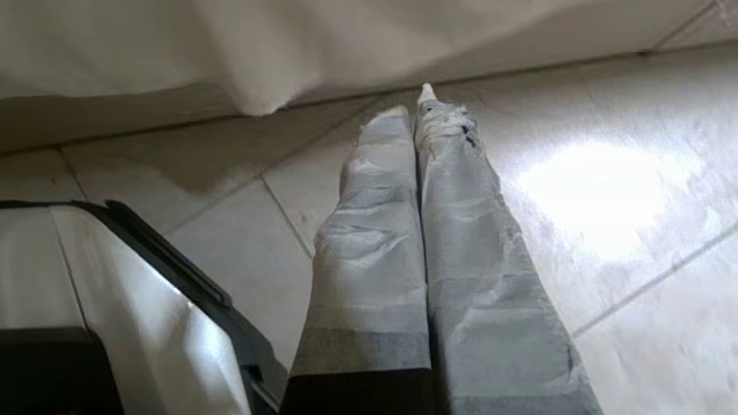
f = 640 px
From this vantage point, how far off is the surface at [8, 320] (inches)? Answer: 18.2
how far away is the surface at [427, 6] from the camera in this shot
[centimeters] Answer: 31.9
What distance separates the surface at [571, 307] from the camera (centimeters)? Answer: 68.0
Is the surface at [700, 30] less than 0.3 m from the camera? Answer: No.
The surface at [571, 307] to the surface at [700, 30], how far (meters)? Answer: 0.302
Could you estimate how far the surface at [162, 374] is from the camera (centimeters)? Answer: 45.9
